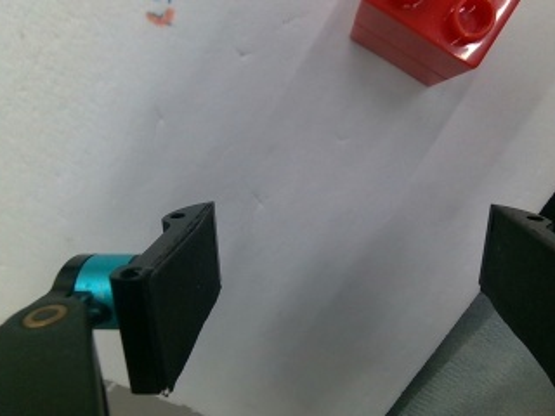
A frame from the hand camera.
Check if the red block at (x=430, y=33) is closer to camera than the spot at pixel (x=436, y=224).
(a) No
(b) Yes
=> b
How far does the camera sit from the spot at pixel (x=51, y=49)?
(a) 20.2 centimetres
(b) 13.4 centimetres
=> b
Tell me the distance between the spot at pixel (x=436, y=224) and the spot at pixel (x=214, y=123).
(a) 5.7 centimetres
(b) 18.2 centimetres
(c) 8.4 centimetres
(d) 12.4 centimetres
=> c
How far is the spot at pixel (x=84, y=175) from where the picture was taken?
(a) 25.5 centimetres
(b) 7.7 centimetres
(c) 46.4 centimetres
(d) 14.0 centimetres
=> d
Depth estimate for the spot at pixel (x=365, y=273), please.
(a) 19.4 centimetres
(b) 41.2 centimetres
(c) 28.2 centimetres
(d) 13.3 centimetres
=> d
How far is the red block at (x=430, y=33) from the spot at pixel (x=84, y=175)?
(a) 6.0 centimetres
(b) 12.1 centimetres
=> b
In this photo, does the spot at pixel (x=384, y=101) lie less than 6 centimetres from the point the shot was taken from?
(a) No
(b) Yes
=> a
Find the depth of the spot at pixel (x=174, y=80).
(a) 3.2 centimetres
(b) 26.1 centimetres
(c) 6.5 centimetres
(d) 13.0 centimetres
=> d
